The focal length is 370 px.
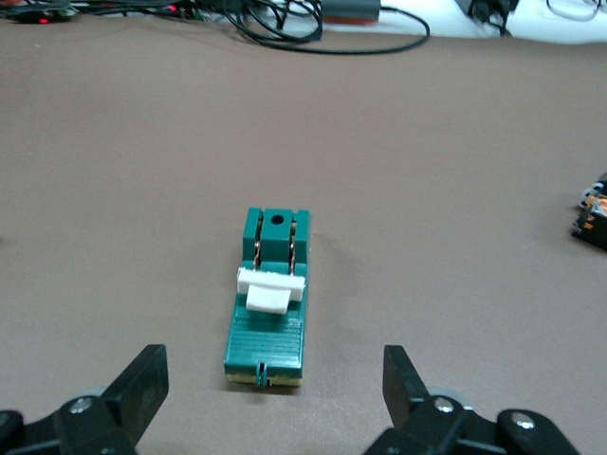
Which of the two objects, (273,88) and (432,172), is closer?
(432,172)

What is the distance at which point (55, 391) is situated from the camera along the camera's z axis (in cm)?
21.2

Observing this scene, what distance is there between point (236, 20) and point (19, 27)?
0.322 m

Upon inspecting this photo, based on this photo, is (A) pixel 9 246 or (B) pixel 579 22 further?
(B) pixel 579 22

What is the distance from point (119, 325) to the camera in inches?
9.42

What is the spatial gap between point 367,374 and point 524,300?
5.00 inches

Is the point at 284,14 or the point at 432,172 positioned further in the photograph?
the point at 284,14

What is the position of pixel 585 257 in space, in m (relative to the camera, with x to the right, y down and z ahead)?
(0.216, 0.020, 0.281)

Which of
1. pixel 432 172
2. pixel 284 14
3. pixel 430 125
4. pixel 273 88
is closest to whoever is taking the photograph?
pixel 432 172

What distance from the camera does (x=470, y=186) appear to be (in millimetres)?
333

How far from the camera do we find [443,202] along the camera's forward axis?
1.045 feet

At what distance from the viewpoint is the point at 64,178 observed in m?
0.330

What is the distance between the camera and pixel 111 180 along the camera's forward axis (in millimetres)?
330

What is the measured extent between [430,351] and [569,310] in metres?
0.107

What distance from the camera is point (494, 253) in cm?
28.2

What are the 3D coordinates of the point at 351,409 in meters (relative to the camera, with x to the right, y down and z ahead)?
(0.026, 0.102, 0.208)

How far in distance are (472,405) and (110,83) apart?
0.492m

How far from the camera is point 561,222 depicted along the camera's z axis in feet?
1.001

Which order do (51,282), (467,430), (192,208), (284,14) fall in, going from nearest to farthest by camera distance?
(467,430)
(51,282)
(192,208)
(284,14)

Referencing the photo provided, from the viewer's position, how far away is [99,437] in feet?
0.279

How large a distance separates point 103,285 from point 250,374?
13.2 centimetres

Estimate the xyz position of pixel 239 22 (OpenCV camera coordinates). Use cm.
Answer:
(-9.7, -30.5, 53.1)

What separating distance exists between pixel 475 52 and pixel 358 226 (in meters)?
0.380
